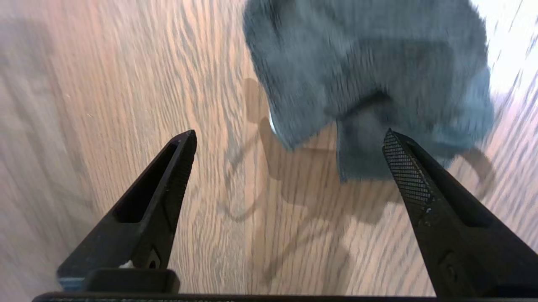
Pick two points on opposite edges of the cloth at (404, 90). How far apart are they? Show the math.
Real span ~ 12.6 cm
Endpoints: (265, 90), (489, 90)
Span in the image = 489 - 265 = 224 px
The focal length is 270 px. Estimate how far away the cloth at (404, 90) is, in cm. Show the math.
Distance = focal length * real span / span in the image = 270 * 12.6 / 224 = 15.2 cm
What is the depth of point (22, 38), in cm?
28.7
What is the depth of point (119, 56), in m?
0.247
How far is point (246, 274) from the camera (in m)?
0.307
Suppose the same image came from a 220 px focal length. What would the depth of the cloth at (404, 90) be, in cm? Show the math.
Distance = focal length * real span / span in the image = 220 * 12.6 / 224 = 12.4 cm
